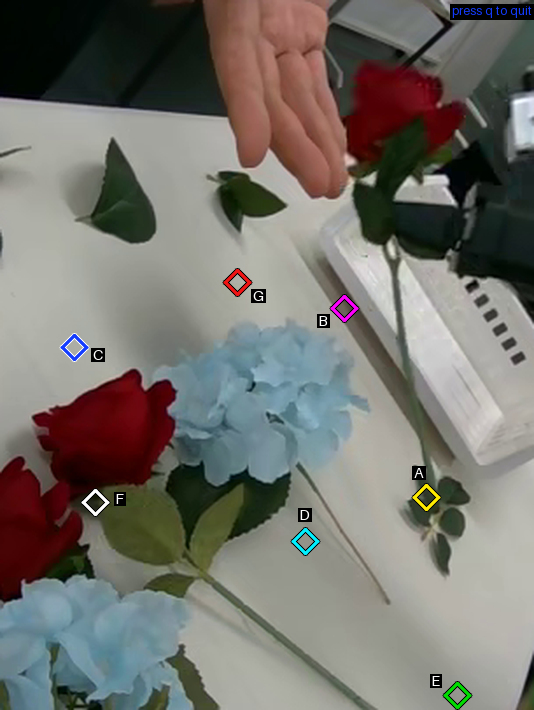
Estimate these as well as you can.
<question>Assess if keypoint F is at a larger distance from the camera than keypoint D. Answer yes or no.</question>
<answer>No.</answer>
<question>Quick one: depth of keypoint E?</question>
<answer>59.9 cm or so.</answer>
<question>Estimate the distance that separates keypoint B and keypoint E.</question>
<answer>I get 44.6 cm.</answer>
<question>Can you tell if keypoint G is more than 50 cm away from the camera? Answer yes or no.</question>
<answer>Yes.</answer>
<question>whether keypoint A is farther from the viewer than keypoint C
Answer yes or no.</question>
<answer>Yes.</answer>
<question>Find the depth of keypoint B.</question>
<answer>Around 83.2 cm.</answer>
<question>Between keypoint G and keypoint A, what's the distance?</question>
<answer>They're about 30.9 cm apart.</answer>
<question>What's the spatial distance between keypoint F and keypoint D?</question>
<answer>Somewhere around 19.7 cm.</answer>
